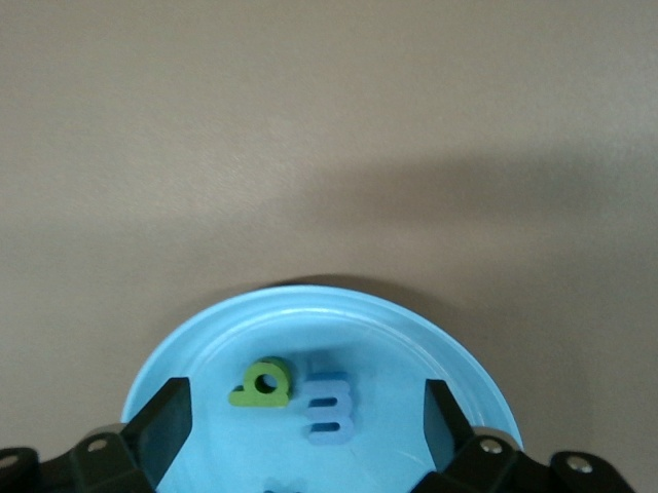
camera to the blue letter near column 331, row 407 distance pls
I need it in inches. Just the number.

8.0

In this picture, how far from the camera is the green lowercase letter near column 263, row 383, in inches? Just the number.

8.2

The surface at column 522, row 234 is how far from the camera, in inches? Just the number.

7.5

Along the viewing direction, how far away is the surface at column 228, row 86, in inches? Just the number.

7.6

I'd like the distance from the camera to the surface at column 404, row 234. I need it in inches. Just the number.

7.7

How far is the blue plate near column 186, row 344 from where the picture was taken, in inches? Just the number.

7.8

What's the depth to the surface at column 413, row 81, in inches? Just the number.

7.2

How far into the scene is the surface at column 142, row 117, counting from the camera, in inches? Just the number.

7.9

